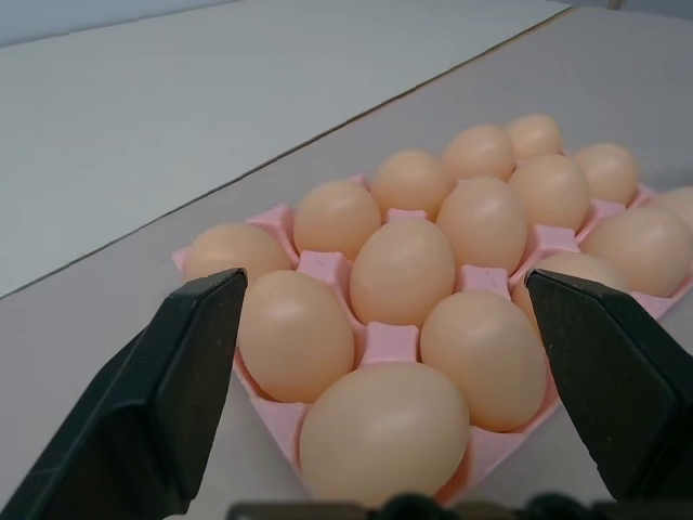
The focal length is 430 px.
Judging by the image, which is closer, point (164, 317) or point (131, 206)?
point (164, 317)

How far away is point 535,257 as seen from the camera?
0.566 ft

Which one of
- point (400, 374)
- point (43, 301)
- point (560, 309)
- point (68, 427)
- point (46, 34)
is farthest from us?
point (46, 34)

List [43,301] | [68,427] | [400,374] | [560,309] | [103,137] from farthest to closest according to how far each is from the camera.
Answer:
[103,137] → [43,301] → [400,374] → [560,309] → [68,427]

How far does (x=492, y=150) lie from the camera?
21.6cm

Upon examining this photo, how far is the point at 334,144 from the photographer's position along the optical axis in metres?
0.299

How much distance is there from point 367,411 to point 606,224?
0.138 m

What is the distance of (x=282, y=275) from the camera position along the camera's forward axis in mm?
140

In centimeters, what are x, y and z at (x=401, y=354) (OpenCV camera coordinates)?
(1.7, 2.9, 13.4)

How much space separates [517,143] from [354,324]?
16.3 cm

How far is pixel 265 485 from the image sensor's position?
0.431 feet

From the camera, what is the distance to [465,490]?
11.3 cm

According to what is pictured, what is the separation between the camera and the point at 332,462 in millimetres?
107

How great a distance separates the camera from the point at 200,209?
236mm

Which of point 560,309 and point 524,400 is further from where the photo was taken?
point 524,400

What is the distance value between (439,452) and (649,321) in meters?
0.058

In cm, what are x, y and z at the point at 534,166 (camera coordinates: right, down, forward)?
(8.9, -4.5, 20.1)

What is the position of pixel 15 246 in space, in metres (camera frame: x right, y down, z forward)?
(-0.162, -0.008, 0.208)

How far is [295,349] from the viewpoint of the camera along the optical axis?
0.130 meters

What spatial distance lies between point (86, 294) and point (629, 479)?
0.200 meters

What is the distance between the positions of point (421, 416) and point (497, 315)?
0.138ft

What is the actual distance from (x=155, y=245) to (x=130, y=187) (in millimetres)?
61

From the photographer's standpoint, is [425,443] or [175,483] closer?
[175,483]
